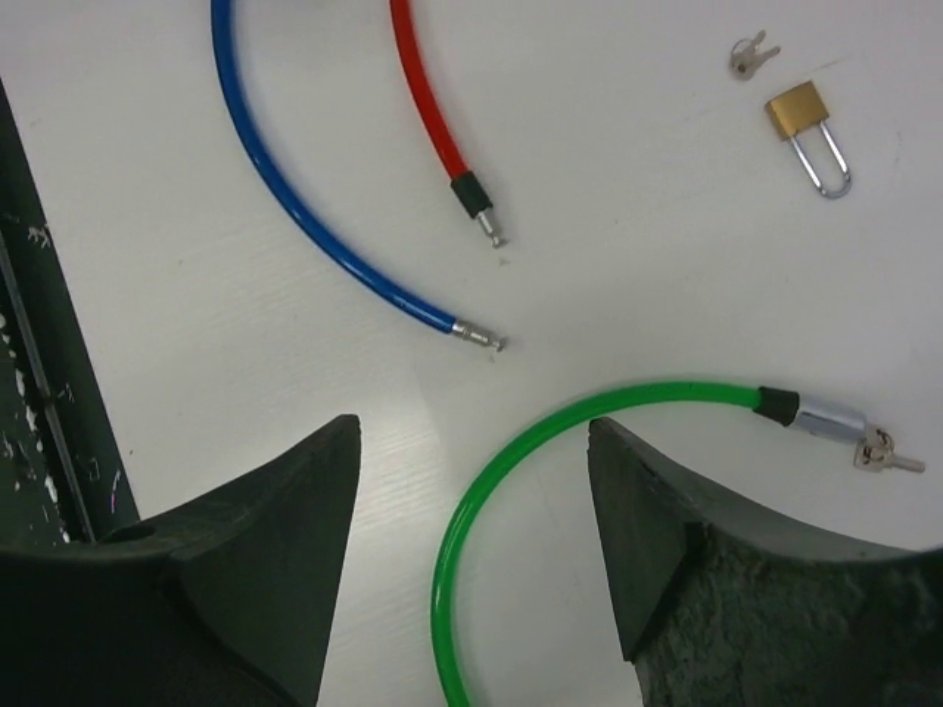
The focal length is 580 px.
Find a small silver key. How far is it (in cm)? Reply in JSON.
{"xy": [875, 455], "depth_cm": 33.6}
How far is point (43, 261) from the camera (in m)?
0.38
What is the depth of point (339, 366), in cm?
35.7
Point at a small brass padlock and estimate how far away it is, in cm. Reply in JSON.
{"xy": [797, 109], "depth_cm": 35.2}
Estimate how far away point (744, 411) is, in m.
0.35
